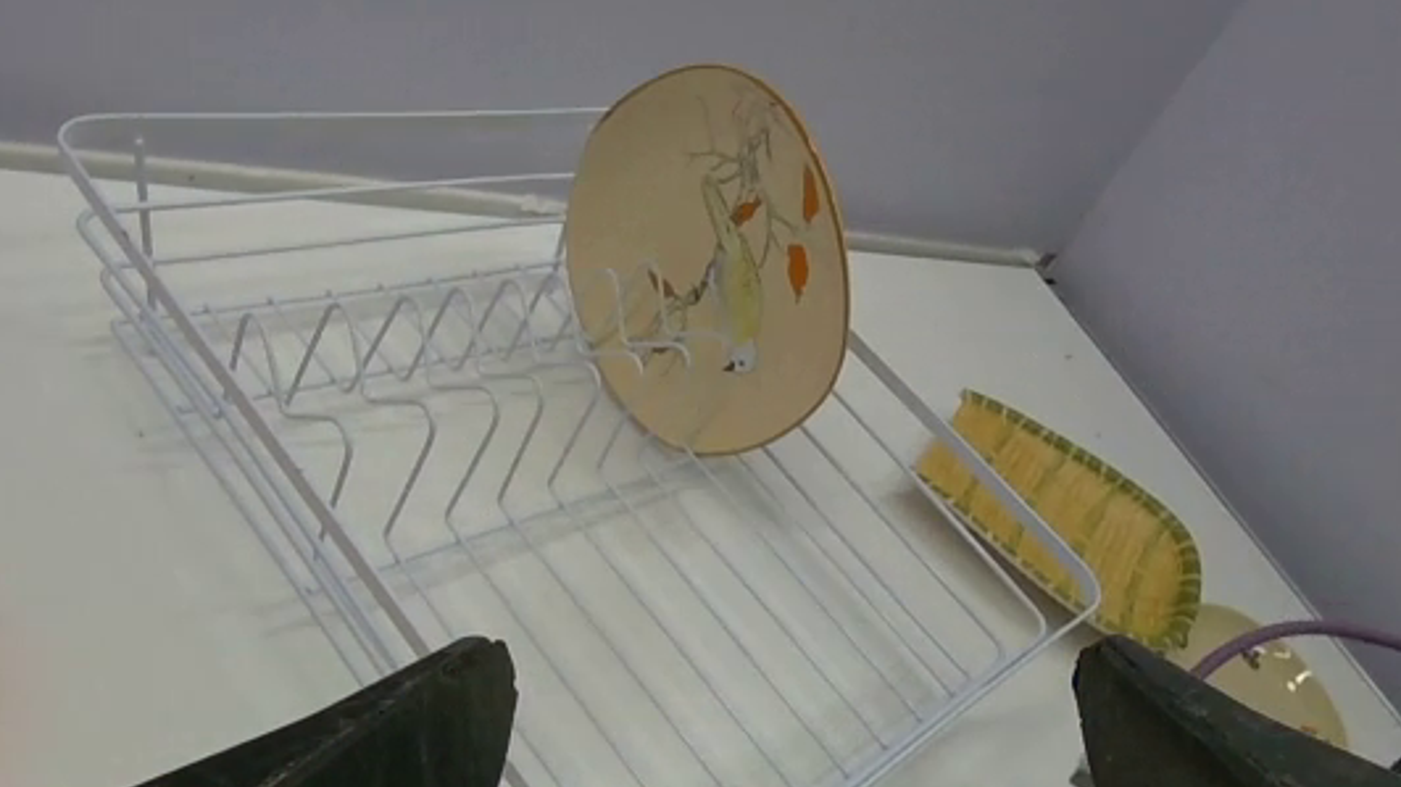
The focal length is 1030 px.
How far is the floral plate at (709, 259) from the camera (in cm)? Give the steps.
Real size ~ 19.2 cm
Opposite edges: (669, 73), (744, 452)
Size in pixels = sqrt((744 - 669)**2 + (452 - 73)**2) = 386 px
Distance = focal length * real size / size in pixels = 1030 * 19.2 / 386 = 51.2 cm
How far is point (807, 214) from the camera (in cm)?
48.6
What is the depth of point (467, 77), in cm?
62.8
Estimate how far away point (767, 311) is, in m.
0.513
